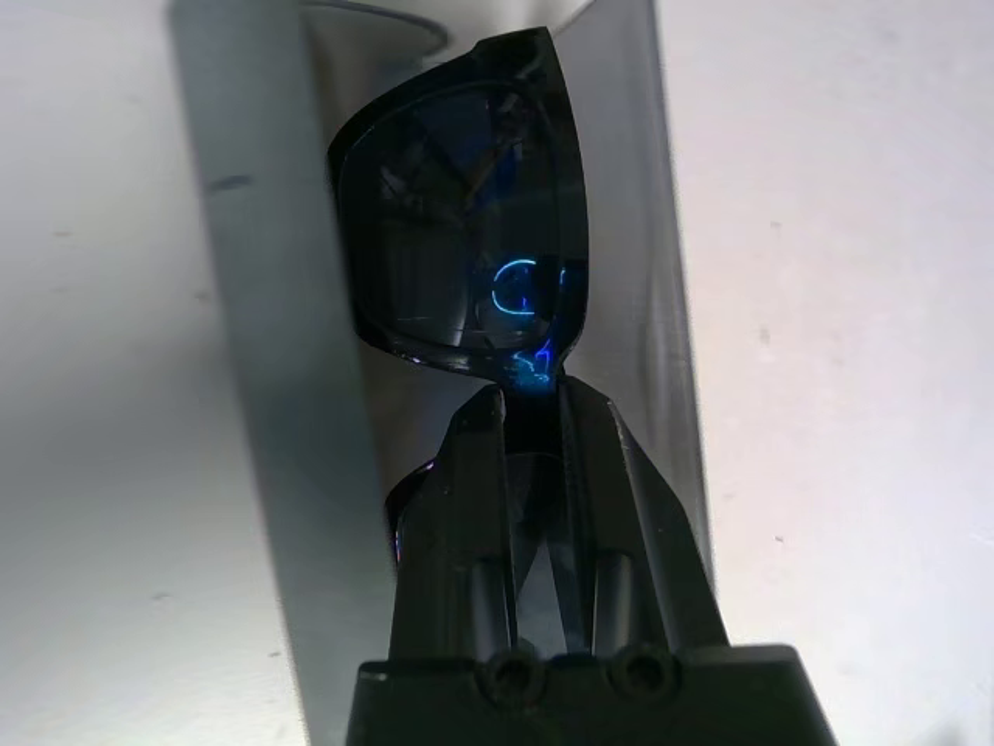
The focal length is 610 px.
| the black sunglasses - width | 0.050 m. |
